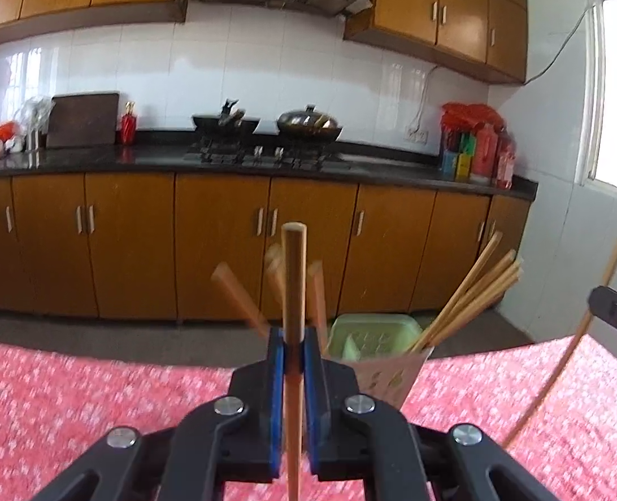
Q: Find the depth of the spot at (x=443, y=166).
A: 6.6 ft
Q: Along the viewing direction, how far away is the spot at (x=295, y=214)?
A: 4.7 ft
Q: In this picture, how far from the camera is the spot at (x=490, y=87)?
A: 6.7 ft
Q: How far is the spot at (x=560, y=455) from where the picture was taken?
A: 1.1 ft
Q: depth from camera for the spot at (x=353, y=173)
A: 4.7 ft
